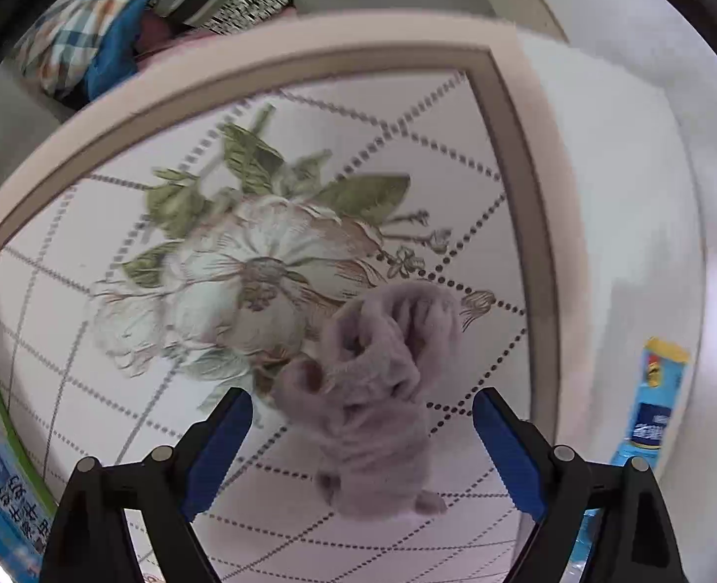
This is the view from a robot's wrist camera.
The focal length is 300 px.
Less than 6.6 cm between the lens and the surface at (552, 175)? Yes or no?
no
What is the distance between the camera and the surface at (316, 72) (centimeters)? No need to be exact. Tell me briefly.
Estimated at 10 cm.
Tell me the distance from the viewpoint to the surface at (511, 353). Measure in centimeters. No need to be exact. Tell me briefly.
Roughly 12 cm from the viewpoint.
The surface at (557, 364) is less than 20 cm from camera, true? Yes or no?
yes
